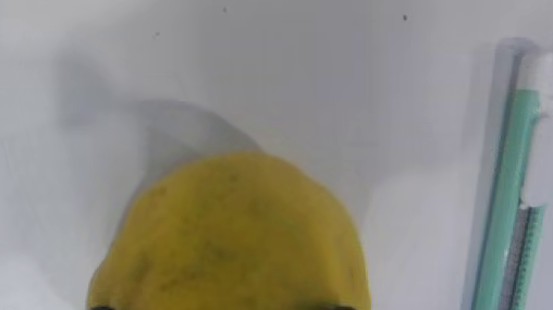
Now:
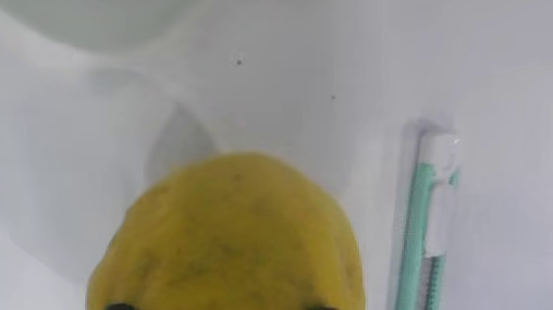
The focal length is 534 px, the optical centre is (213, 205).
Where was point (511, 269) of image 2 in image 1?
out of view
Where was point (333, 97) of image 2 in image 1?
[411, 8]
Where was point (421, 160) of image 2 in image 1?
[520, 87]
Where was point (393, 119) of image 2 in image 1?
[485, 36]
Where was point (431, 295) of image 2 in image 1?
[524, 255]
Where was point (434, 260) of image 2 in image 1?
[531, 212]
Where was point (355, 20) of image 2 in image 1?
out of view
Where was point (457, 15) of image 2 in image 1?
out of view
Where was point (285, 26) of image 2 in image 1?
out of view
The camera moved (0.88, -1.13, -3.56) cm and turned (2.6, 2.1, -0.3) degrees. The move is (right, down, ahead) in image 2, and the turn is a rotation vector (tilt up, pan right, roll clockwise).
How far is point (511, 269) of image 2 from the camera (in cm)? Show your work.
In image 1: out of view, so can't triangulate
Depth ≈ 23.1 cm
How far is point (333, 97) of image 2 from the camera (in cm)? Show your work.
In image 1: (411, 8)
Lens distortion: small
With the camera's turn undone = (411, 8) rotated by (-2.6, -2.1, 0.3) degrees = (387, 38)
Disparity in y = 38 − 97 = -59 px
Pixels from centre = 38 − 205 = -167 px
Depth = (focal length × move down − pixels from centre × move ahead) ÷ disparity = (534 × (-1.13) − (-167) × (-3.56)) ÷ (-59) = (-603.42 − 594.52) ÷ (-59) = -1197.94 ÷ (-59) = 20.3 cm
